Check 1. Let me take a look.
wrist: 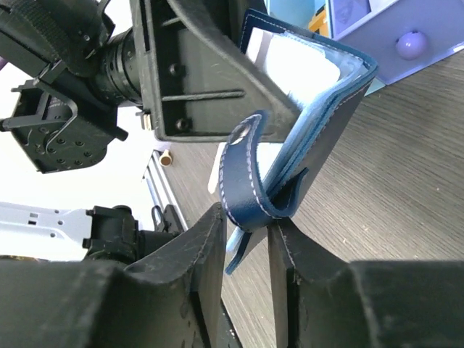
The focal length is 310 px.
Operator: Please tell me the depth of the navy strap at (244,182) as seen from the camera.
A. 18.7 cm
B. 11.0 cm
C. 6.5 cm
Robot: B
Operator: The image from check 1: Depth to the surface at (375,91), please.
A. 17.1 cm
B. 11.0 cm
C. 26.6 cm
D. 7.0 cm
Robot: C
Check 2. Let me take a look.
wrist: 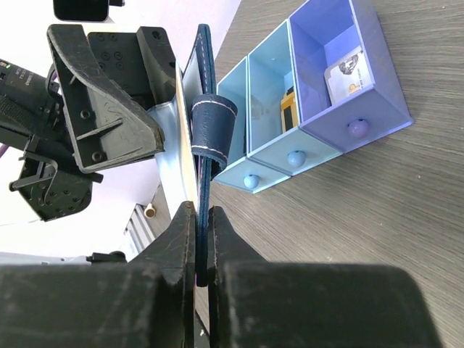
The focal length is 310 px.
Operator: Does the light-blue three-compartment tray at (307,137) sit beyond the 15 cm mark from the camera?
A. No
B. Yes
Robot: B
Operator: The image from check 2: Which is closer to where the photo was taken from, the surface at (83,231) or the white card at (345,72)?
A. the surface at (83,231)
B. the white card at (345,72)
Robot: B
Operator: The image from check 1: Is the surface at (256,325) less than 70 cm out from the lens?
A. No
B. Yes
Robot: B
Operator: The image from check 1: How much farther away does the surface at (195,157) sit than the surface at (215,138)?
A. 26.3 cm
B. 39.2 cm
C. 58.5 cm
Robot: B
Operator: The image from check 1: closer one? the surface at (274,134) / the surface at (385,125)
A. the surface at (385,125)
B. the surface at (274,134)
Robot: B
